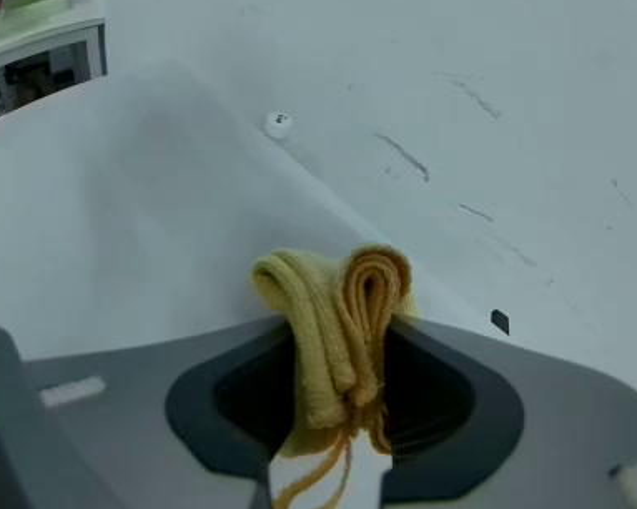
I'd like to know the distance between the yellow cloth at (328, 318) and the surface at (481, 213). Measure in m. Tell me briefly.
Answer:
Best guess: 0.246 meters.
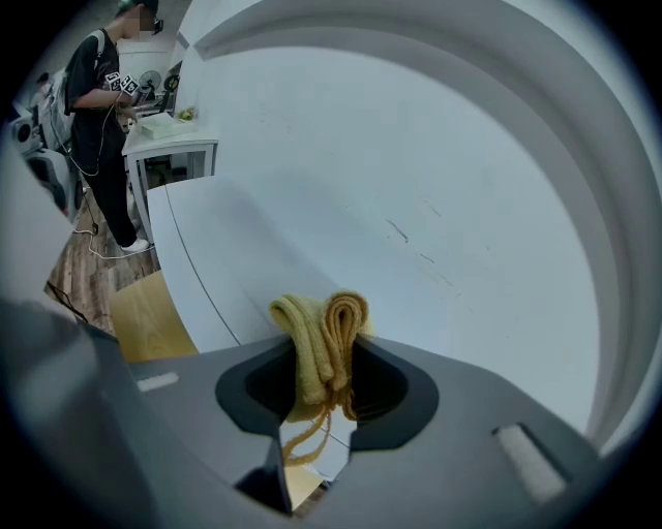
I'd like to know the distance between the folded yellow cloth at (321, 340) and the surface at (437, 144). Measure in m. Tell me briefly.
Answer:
Best guess: 0.417 meters.
